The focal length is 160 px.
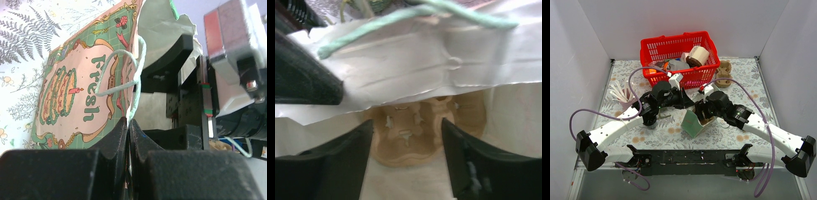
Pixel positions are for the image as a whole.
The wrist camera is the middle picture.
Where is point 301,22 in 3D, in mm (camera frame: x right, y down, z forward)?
(-174, -130, 264)

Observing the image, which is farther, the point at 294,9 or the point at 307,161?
the point at 294,9

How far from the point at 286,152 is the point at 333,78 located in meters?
0.362

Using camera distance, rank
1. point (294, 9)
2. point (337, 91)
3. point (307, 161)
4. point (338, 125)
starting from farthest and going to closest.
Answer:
1. point (338, 125)
2. point (294, 9)
3. point (337, 91)
4. point (307, 161)

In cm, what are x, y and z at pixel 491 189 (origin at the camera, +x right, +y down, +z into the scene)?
(3.2, 3.4, 6.2)

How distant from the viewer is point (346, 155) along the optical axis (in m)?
0.086

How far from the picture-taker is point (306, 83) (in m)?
0.068

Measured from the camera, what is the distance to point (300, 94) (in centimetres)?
7.1

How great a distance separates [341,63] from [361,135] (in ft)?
0.181

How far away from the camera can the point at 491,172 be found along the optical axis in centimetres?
5.9

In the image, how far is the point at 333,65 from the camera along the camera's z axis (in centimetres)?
7.3

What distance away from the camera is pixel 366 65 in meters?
0.073

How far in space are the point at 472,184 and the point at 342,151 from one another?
0.065 metres

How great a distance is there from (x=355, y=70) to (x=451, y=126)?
0.078 m

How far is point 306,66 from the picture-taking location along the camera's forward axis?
0.207 ft

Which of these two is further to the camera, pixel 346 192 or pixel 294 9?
pixel 294 9

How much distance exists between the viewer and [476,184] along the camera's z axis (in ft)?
0.236
